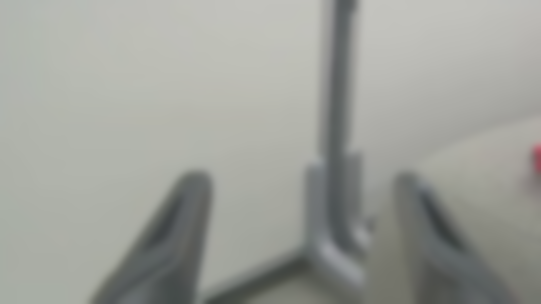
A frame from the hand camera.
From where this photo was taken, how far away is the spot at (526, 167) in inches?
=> Around 18.4 inches.
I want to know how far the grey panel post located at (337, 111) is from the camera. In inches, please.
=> 30.8 inches or so.
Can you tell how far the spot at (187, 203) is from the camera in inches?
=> I'd estimate 3.8 inches.
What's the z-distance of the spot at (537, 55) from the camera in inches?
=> About 40.6 inches from the camera.
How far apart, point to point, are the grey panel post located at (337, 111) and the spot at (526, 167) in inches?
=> 14.2 inches or so.
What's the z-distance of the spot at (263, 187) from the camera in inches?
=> 29.1 inches, roughly.
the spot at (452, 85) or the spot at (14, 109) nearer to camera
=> It looks like the spot at (14, 109) is nearer.
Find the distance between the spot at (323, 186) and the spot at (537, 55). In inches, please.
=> Around 24.9 inches, point to point.
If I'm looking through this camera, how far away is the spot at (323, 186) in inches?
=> Approximately 31.5 inches.
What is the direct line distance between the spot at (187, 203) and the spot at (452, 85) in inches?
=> Roughly 35.4 inches.
